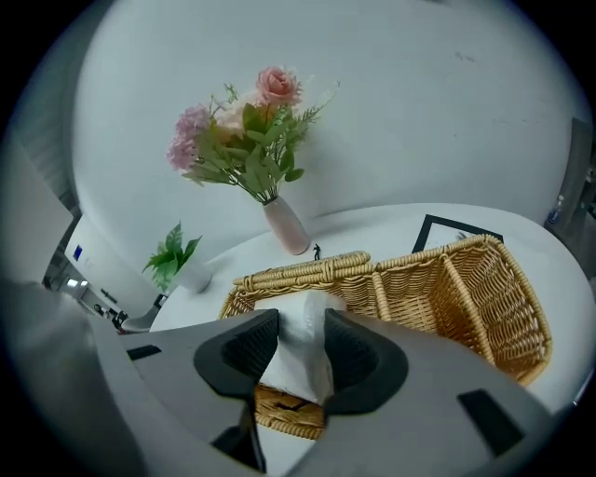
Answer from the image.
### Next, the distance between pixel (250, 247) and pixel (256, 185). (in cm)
In the real scene, pixel (250, 247) and pixel (256, 185) are separated by 25.1 cm, point to point.

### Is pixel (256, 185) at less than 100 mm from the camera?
nope

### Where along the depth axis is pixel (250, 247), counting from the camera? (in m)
The depth of pixel (250, 247) is 0.428 m.

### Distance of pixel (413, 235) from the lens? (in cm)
In camera coordinates, pixel (413, 235) has a depth of 23.6 cm.

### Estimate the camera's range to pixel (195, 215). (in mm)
The distance between the lens and pixel (195, 215) is 442 mm.

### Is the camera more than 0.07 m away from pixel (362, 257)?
yep

